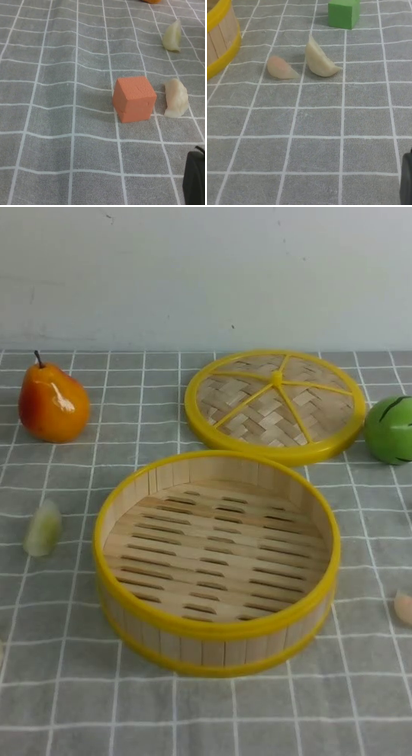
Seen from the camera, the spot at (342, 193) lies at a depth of 244 mm.
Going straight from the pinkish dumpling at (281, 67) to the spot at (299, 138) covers 99 mm.
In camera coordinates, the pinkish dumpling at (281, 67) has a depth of 353 mm.
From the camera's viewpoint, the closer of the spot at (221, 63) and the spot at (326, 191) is the spot at (326, 191).
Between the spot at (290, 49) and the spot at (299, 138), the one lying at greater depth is the spot at (290, 49).
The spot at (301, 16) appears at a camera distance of 471 mm.
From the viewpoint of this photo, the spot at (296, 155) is 277 mm away.
